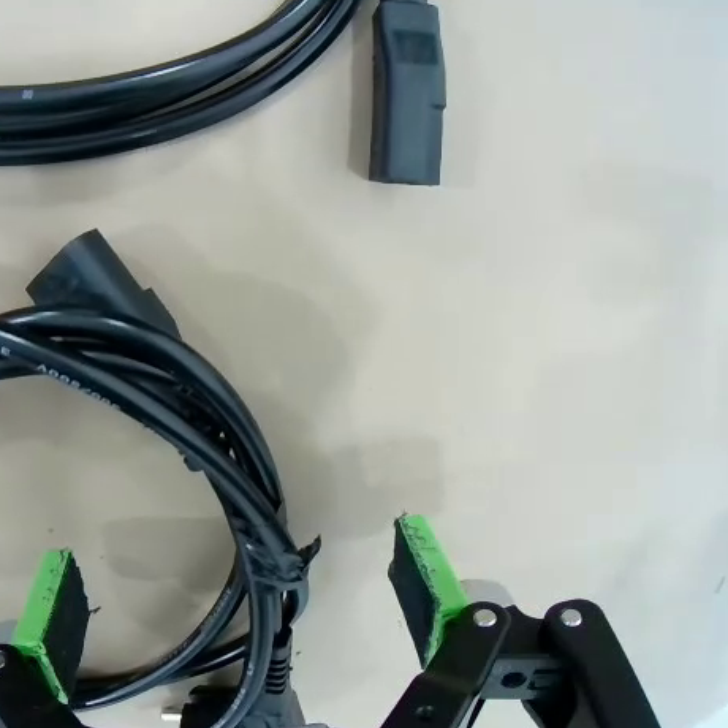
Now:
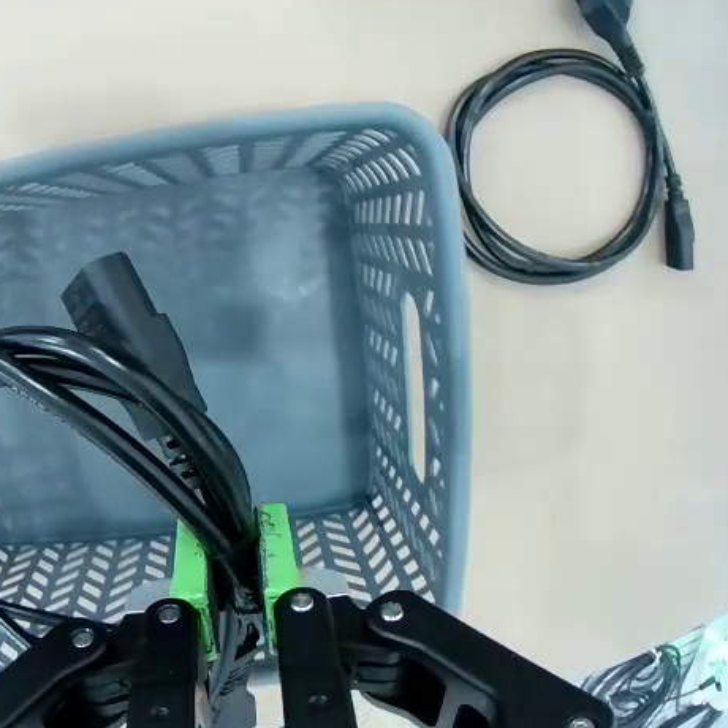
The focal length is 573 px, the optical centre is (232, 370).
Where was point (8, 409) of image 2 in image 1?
out of view
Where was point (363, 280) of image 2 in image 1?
out of view
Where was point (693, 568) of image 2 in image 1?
out of view
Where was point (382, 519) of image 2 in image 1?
out of view
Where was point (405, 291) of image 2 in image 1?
out of view
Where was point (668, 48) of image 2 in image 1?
out of view
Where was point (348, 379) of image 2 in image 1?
out of view
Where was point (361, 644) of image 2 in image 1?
on the gripper
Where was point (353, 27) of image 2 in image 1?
out of view
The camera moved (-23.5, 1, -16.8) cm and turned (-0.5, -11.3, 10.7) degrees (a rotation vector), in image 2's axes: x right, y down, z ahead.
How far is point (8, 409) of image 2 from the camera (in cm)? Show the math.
In image 1: out of view, so can't triangulate
Estimated depth ≈ 32.4 cm
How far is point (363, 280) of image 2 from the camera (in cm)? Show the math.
In image 1: out of view, so can't triangulate
Estimated depth ≈ 29.4 cm
